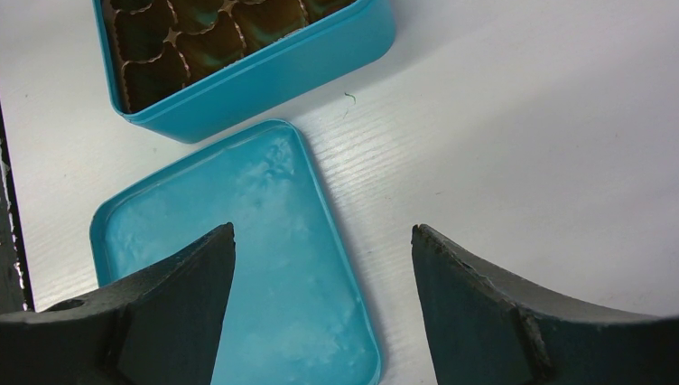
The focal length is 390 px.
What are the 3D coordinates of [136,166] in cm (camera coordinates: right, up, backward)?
(-16.1, 2.0, -30.2)

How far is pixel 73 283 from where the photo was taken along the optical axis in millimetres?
303

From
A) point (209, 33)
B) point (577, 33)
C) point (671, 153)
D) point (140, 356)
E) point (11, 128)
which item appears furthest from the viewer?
point (11, 128)

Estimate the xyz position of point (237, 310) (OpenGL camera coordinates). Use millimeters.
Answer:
(-69, -79, -259)

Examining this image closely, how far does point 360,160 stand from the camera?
252mm

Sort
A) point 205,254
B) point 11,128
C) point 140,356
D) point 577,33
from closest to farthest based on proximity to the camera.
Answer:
point 140,356 < point 205,254 < point 577,33 < point 11,128

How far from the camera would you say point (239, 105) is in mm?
257

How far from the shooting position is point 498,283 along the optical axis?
0.295 ft

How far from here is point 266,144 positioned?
270 mm

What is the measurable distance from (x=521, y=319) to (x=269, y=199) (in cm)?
21.2

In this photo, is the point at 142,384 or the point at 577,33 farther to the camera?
the point at 577,33

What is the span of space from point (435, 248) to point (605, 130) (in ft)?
0.524

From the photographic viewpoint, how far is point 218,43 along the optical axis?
257 millimetres

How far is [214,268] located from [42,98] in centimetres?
34.2

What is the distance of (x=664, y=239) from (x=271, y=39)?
0.251 metres

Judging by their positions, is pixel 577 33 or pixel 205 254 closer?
pixel 205 254

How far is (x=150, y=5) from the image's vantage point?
26.8 cm

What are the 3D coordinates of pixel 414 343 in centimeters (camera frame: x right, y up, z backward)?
(4.3, -8.7, -22.8)

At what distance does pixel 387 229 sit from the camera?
241 mm

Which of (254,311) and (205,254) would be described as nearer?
(205,254)

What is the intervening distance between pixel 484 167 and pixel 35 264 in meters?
0.359

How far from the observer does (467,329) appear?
94 millimetres

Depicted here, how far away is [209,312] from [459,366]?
7.0 centimetres
